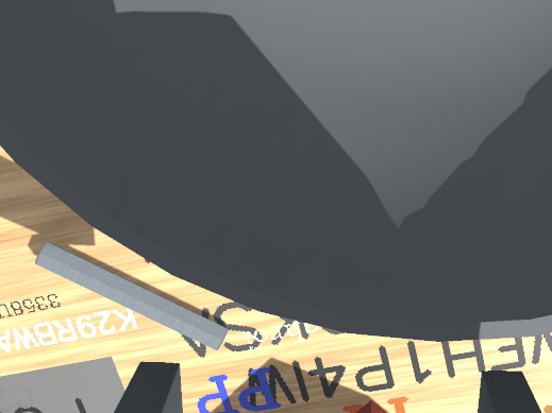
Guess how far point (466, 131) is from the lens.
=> about 13.1 centimeters
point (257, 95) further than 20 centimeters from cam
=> no
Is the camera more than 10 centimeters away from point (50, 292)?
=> yes
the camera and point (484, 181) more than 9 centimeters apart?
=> yes
